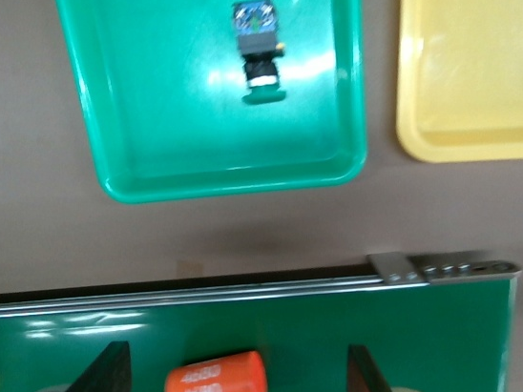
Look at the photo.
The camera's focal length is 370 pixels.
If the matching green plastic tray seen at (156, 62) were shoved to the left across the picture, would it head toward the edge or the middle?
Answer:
The edge.
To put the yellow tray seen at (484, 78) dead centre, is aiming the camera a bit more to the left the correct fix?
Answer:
No.
